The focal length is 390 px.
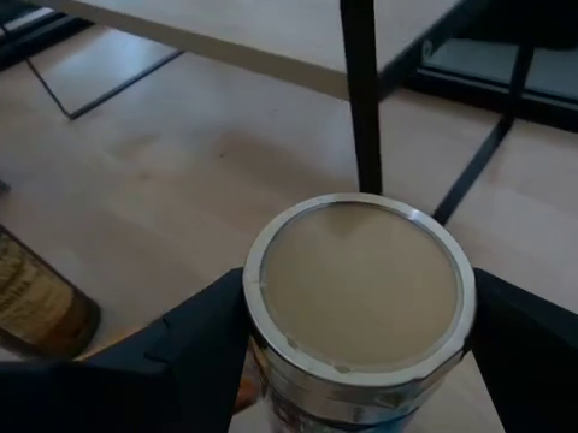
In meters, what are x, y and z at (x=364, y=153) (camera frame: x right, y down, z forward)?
(0.028, -0.023, 0.144)

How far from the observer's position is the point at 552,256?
0.756 feet

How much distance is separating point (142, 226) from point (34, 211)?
4.63 inches

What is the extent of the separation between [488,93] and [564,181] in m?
0.106

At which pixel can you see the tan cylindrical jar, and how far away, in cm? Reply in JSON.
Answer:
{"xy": [355, 295], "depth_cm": 9.2}

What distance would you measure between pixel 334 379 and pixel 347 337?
1.0 cm

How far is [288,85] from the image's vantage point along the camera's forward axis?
0.428 meters

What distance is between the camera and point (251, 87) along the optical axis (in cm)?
44.0

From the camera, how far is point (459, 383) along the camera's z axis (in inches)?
7.73

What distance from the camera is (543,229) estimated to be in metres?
0.244

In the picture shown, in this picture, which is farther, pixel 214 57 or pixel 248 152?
pixel 248 152

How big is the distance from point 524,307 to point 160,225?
0.936ft

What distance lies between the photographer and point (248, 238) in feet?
0.958

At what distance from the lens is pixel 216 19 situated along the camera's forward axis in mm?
194

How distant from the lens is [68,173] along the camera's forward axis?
1.288 feet

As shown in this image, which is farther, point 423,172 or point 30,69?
point 30,69

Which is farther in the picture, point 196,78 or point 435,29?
point 196,78

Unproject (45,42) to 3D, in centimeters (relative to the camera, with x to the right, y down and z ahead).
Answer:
(-37.5, -26.9, 63.2)
